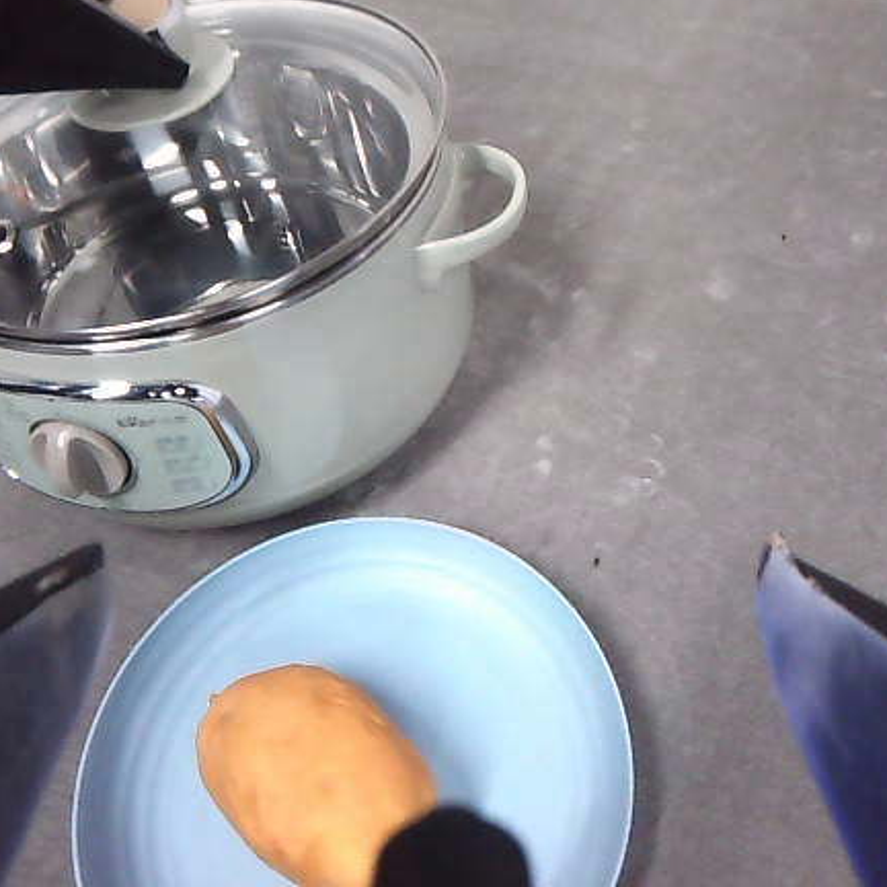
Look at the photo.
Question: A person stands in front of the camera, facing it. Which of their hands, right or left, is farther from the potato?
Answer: Left

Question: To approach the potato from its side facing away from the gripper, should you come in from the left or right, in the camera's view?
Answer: Left

